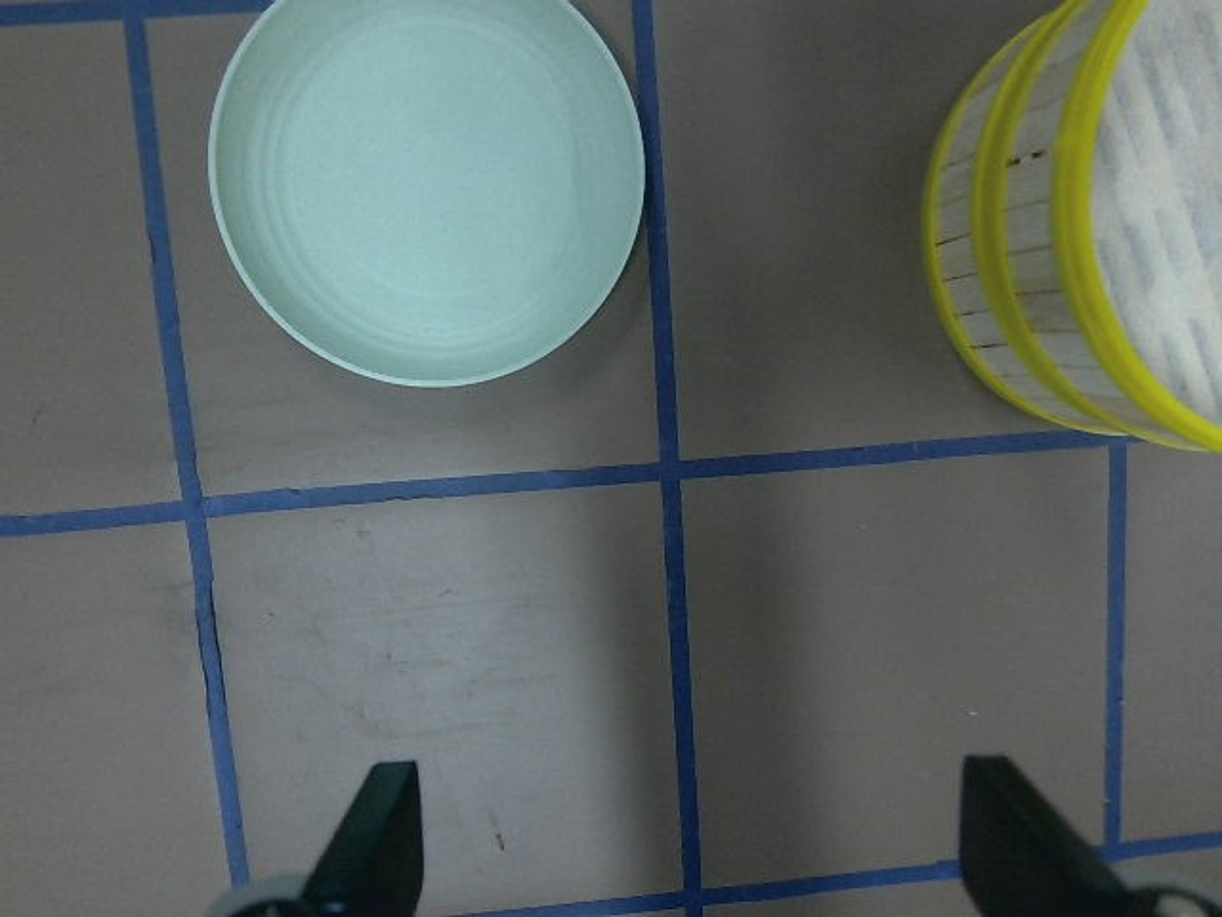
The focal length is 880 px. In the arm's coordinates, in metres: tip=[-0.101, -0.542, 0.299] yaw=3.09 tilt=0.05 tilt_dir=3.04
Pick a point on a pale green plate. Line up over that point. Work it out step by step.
Pale green plate: at (426, 163)
Going straight down, the gripper lands at: (609, 510)
Gap right in the picture ~ -0.087 m
Gap up in the picture ~ 0.173 m
Picture right, in the arm's axes = (cos(yaw), sin(yaw)) = (cos(3.09), sin(3.09)) = (-0.999, 0.052)
Picture up, in the arm's axes = (-sin(yaw), cos(yaw)) = (-0.052, -0.999)
Move = gap right * picture right + gap up * picture up = -0.087 * (-0.999, 0.052) + 0.173 * (-0.052, -0.999) = (0.078, -0.177) m
New position = tip + move = (-0.101, -0.542) + (0.078, -0.177) = (-0.023, -0.719) m
Length of the move = sqrt(0.078**2 + (-0.177)**2) = 0.193 m
Already lined up (within 0.02 m)? 0.193 >= 0.02, so no
